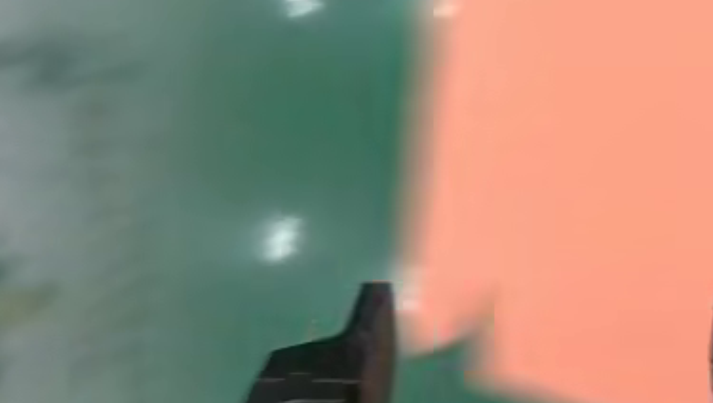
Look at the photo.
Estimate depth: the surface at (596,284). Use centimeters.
38.0
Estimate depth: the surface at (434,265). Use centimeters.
48.2
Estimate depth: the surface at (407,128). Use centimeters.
56.0
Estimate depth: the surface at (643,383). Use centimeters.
35.2
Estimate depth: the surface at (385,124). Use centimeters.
58.3
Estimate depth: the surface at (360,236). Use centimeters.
61.3
